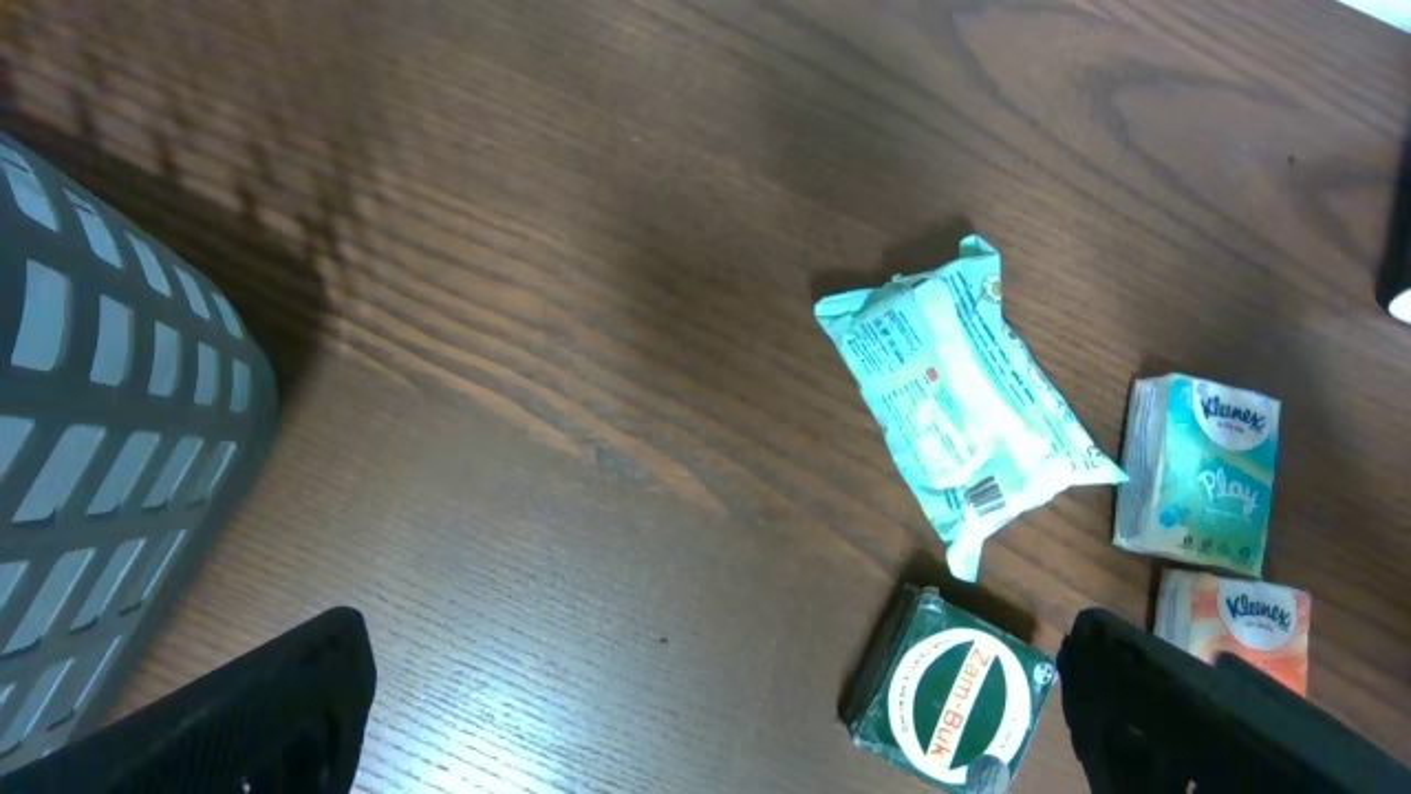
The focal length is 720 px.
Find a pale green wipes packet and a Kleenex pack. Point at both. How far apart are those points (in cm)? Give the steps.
Pale green wipes packet: pixel (993, 448), depth ≈ 27.2 cm
Kleenex pack: pixel (1202, 426), depth ≈ 28.7 cm
Gap in the image plane ≈ 9.2 cm
Depth gap = 28.7 − 27.2 = 1.5 cm
Straight-line distance = √(gap in the image plane² + depth gap²) = √(9.2² + 1.5²) = 9.3 cm
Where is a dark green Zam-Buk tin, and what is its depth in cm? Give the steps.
Pixel: (953, 682)
Edge pixels: (867, 653), (1031, 735)
Span in pixels = √((1031 − 867)² + (735 − 653)²) = 183 px
Actual span ≈ 6.6 cm
Distance from the camera = focal length × actual span / span in pixels = 720 × 6.6 / 183 = 26.0 cm
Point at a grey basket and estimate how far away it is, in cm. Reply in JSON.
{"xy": [139, 411], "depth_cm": 18.0}
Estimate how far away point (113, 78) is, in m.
0.295
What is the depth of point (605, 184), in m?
0.309
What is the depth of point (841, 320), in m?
0.290
